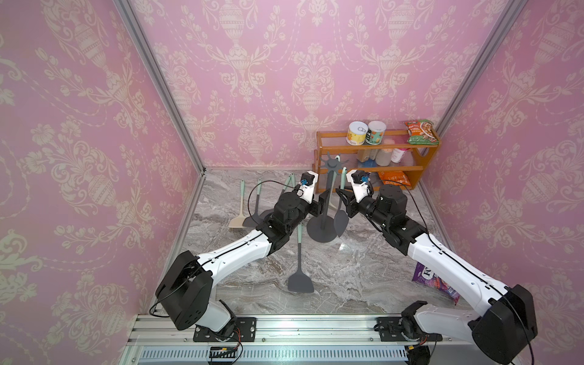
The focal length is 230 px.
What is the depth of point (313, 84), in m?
0.902
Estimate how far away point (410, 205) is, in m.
1.075
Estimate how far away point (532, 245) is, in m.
0.667
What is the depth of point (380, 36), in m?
0.776
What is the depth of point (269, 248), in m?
0.581
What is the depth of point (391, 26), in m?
0.749
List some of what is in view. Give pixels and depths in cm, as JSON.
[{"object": "mint grey ladle", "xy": [341, 220], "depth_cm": 82.5}, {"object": "mint grey solid spatula", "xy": [301, 282], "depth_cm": 84.7}, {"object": "mint beige scraper spatula", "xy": [240, 220], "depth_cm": 99.7}, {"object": "pink lid white jar", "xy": [384, 156], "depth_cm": 101.0}, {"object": "yellow pineapple can", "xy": [356, 135], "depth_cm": 87.7}, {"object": "grey utensil rack stand", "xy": [323, 228], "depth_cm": 99.0}]
